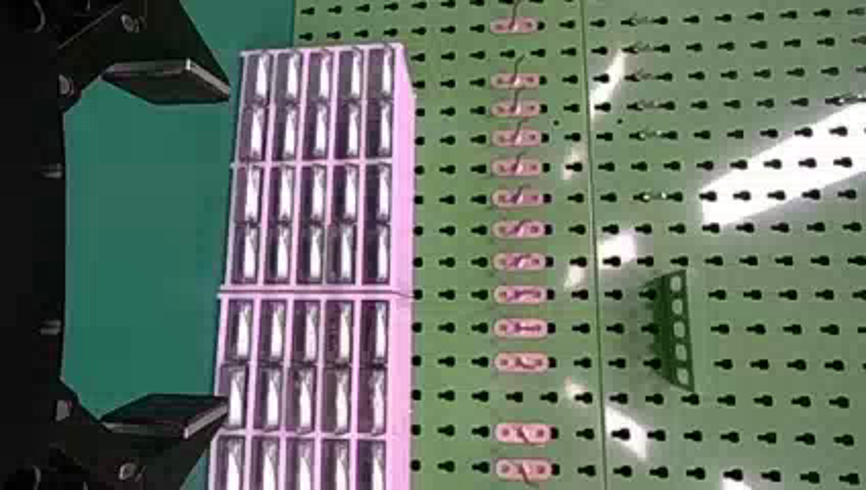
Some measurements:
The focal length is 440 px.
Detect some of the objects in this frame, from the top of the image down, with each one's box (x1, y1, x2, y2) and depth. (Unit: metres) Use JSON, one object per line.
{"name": "green metal pegboard", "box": [296, 0, 866, 490], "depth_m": 0.674}
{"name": "pink pegboard hook", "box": [490, 0, 539, 35], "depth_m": 0.737}
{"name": "pink pegboard hook", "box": [490, 55, 541, 90], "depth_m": 0.719}
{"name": "pink pegboard hook", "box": [492, 90, 541, 116], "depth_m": 0.713}
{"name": "pink pegboard hook", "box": [492, 118, 541, 147], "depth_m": 0.704}
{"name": "pink pegboard hook", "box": [492, 153, 541, 178], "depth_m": 0.695}
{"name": "pink pegboard hook", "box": [492, 186, 545, 208], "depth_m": 0.689}
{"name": "pink pegboard hook", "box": [494, 220, 545, 239], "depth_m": 0.682}
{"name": "pink pegboard hook", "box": [494, 253, 545, 272], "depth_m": 0.672}
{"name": "green pegboard holder", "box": [650, 270, 709, 392], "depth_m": 0.604}
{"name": "pink pegboard hook", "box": [494, 286, 547, 304], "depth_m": 0.664}
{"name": "pink pegboard hook", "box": [494, 318, 547, 339], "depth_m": 0.654}
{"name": "pink pegboard hook", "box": [494, 353, 549, 374], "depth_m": 0.647}
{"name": "pink pegboard hook", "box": [496, 423, 551, 445], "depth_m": 0.628}

